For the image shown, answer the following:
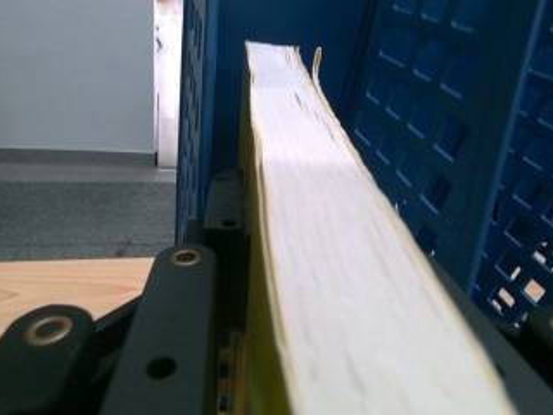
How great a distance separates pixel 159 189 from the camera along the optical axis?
149.5 centimetres

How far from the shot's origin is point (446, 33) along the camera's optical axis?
0.426 ft

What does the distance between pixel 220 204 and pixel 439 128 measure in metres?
0.083

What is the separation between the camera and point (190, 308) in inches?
2.51

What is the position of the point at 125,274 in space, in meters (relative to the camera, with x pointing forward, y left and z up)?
(0.325, 0.135, -0.059)

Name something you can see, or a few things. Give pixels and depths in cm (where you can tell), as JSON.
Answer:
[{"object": "book", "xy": [334, 242]}, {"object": "rack", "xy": [491, 140], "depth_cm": 11.2}]

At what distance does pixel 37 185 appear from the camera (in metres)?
1.372

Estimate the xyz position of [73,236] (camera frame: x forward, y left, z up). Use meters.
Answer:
(1.190, 0.670, -0.094)

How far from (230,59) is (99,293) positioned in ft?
0.750

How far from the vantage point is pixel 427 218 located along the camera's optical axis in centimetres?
13.7

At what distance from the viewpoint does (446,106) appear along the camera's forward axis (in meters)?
0.130

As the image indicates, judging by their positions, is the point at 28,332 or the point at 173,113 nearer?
the point at 28,332

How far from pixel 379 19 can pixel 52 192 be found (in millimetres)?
1486

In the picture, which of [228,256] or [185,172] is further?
[185,172]

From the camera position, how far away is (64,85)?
1352mm

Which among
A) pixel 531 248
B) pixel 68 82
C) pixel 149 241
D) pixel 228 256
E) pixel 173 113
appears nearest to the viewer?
pixel 228 256

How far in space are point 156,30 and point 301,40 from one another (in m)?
1.405

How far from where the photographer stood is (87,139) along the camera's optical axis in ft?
4.851
